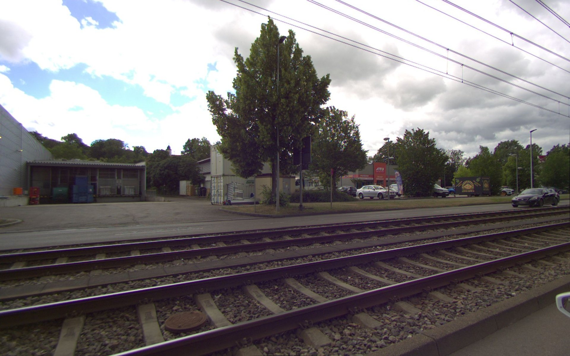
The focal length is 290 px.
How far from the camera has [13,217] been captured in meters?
14.9

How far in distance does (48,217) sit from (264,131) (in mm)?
12173

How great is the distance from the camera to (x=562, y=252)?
237 inches

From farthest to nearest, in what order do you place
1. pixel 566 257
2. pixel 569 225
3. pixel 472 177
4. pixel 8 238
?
1. pixel 472 177
2. pixel 569 225
3. pixel 8 238
4. pixel 566 257

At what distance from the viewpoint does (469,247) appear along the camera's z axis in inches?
272

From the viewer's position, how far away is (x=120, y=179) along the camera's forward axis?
166 ft

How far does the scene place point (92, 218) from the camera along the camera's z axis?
583 inches

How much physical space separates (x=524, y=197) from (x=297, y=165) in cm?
1801

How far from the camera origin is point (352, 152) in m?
26.4

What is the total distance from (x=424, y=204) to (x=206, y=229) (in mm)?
20266

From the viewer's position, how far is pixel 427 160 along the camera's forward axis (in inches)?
1292

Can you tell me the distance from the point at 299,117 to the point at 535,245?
14758 mm

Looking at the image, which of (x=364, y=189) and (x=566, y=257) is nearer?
(x=566, y=257)

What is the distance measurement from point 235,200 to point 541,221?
65.3 ft

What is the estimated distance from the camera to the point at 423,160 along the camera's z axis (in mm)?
32941

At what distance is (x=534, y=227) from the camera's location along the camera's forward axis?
9.27m

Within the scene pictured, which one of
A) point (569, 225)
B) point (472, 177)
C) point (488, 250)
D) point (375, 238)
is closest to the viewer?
point (488, 250)

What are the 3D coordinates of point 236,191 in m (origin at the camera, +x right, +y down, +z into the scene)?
(-4.68, 0.99, 26.76)

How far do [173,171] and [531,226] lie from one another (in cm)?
5252

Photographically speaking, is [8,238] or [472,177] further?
[472,177]

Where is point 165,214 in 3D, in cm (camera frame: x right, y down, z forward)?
(-682, 187, 1642)

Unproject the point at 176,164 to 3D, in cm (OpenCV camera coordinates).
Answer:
(-2033, -278, 5359)

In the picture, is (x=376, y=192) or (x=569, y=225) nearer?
(x=569, y=225)
